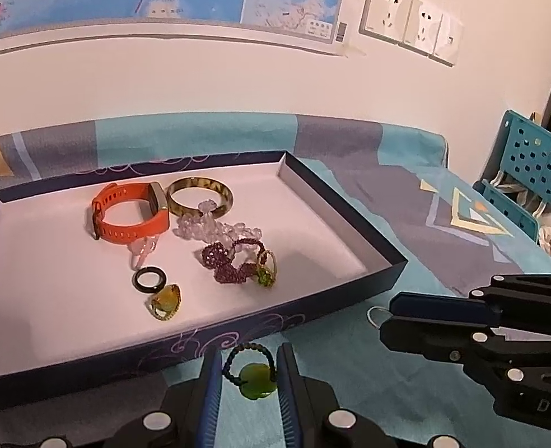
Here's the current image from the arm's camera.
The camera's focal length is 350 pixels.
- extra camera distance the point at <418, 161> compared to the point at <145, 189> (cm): 31.8
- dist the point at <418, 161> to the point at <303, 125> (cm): 26.9
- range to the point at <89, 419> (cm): 13.6
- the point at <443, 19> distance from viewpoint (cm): 47.2
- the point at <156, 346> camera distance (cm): 15.6
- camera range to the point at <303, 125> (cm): 46.0
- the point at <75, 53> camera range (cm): 28.0
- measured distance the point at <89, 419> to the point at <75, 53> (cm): 33.3
